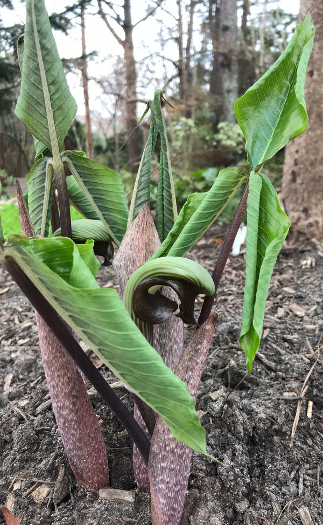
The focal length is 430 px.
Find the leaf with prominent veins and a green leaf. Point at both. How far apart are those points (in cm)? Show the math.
Leaf with prominent veins: at (277, 100), depth ≈ 25.9 cm
Green leaf: at (260, 257), depth ≈ 25.7 cm
Offset across the image ≈ 9.4 cm
Depth offset = 25.9 - 25.7 = 0.2 cm
Straight-line distance = √(offset across the image² + depth offset²) = √(9.4² + 0.2²) = 9.4 cm
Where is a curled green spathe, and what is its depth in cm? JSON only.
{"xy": [173, 278], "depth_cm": 23.7}
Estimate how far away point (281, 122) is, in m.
0.258
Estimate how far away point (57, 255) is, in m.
0.218
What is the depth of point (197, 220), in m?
0.263
